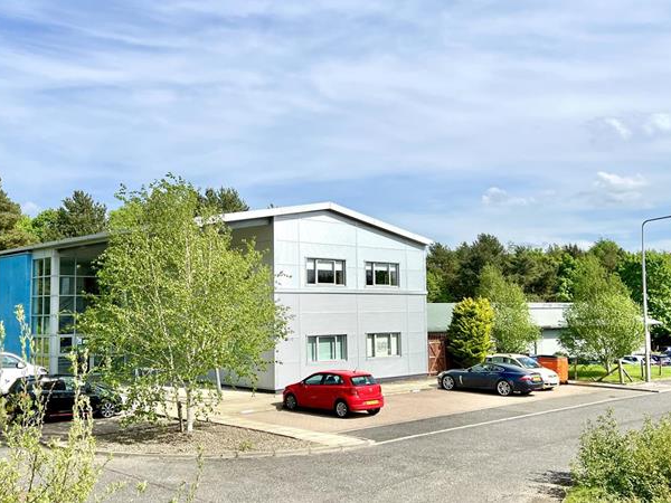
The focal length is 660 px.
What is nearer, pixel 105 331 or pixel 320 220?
pixel 105 331

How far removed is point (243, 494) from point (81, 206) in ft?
187

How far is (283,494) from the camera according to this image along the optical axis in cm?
1137

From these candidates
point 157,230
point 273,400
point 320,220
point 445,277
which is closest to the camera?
point 157,230

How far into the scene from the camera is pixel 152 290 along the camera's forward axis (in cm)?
1630

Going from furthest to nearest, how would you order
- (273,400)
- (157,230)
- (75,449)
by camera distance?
(273,400) > (157,230) > (75,449)

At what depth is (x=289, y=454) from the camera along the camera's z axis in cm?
1493

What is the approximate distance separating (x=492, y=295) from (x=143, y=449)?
99.8 feet

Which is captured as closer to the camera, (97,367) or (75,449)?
(75,449)

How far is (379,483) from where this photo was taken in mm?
12258

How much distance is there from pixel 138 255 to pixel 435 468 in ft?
28.9

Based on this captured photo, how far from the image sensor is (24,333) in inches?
184

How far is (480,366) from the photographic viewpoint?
2865cm

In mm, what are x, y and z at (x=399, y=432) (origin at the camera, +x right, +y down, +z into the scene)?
(1750, 4949, 18214)

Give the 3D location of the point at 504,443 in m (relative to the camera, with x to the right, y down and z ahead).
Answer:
(4.15, 4.72, 16.52)

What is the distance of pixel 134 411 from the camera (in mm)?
15779

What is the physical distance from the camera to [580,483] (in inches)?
433

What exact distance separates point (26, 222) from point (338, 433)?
68728mm

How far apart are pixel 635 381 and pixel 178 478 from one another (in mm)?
27558

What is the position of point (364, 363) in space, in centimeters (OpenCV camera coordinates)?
(126, 505, 2975)

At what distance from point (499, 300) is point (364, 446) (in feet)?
81.0

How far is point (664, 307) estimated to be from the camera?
5993cm

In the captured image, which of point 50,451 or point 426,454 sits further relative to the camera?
point 426,454
